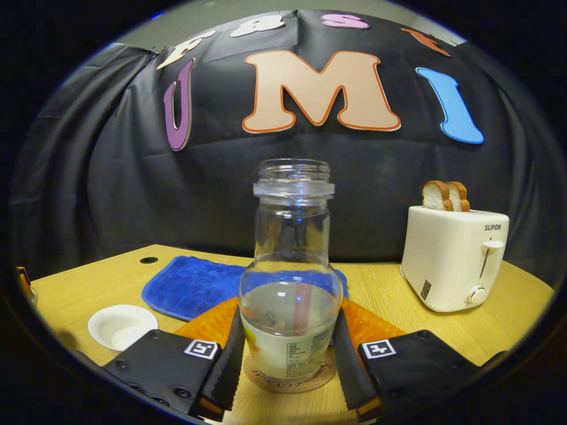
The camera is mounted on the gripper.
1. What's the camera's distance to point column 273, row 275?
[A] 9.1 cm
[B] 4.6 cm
[A] 9.1 cm
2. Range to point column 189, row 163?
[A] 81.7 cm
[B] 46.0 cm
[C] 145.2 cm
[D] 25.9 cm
[B] 46.0 cm
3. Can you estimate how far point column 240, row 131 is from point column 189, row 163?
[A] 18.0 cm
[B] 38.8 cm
[A] 18.0 cm
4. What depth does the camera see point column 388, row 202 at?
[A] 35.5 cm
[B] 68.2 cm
[A] 35.5 cm
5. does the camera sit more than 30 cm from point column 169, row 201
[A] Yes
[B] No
[A] Yes
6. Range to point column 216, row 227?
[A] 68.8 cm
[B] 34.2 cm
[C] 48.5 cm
[C] 48.5 cm
